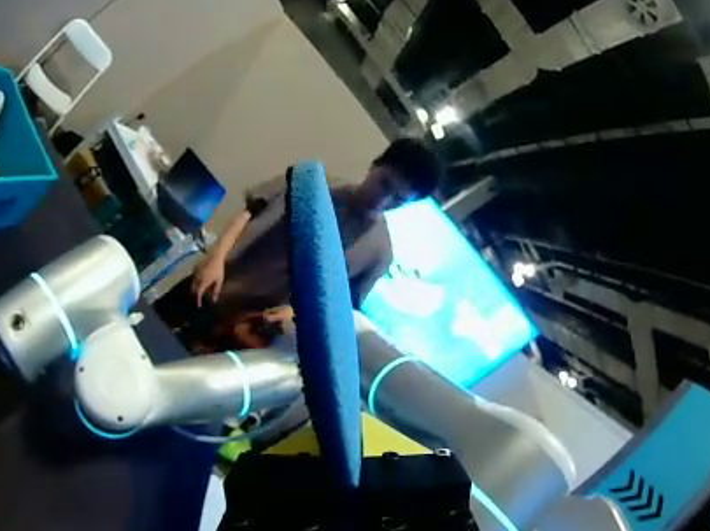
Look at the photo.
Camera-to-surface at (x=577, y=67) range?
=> 324 centimetres.
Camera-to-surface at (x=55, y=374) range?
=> 43 centimetres.
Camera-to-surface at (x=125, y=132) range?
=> 147 centimetres.
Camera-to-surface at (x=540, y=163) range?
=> 485 centimetres.
